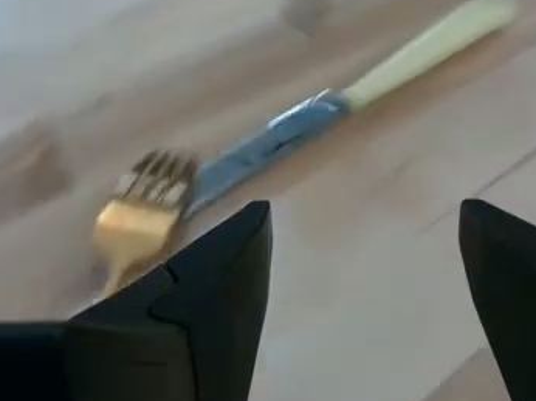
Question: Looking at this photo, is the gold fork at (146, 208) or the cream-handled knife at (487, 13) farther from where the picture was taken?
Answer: the cream-handled knife

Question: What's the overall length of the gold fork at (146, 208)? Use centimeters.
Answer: About 5.1 cm.

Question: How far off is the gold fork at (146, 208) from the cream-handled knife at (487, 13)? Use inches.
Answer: Just about 8.0 in.

